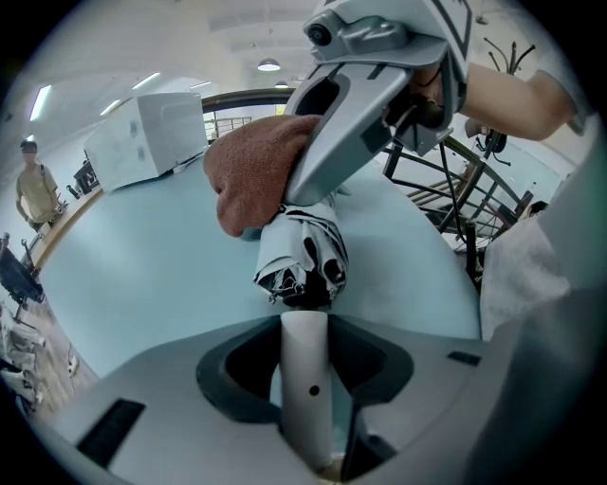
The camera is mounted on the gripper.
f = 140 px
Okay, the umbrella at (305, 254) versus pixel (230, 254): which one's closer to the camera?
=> Closer: the umbrella at (305, 254)
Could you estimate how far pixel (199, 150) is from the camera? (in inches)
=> Depth: 16.8in.
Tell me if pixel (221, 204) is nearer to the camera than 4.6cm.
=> Nope.
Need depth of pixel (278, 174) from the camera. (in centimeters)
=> Looks like 8.5cm.
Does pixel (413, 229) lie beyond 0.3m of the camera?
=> Nope.
